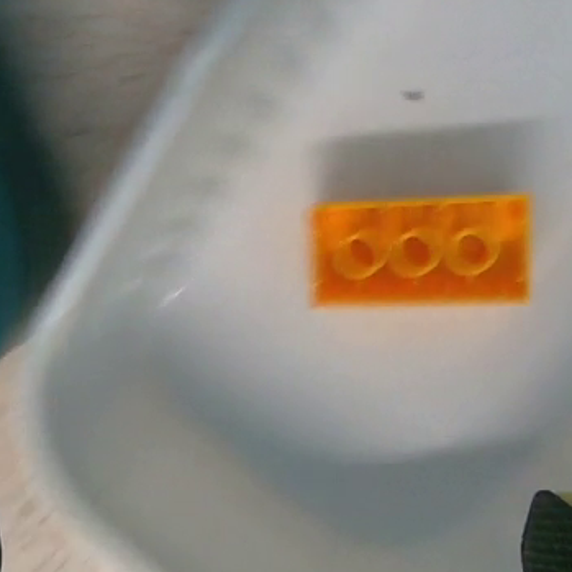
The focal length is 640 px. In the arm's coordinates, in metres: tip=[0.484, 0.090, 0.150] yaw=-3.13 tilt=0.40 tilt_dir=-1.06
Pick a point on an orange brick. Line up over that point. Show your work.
Orange brick: at (428, 251)
Where the gripper would land: (332, 345)
Error right in the image ≈ 0.029 m
Error up in the image ≈ 0.033 m
Image right, in the arm's axes = (cos(yaw), sin(yaw)) = (cos(-3.13), sin(-3.13)) = (-1.000, -0.012)
Image up, in the arm's axes = (-sin(yaw), cos(yaw)) = (0.012, -1.000)
Move = error right × image right + error up × image up = 0.029 × (-1.000, -0.012) + 0.033 × (0.012, -1.000) = (-0.029, -0.033) m
New position = tip + move = (0.484, 0.090) + (-0.029, -0.033) = (0.455, 0.057) m
Length of the move = √((-0.029)² + (-0.033)²) = 0.044 m
Lined up before moving (within 0.02 m)? 0.044 ≥ 0.02, so no
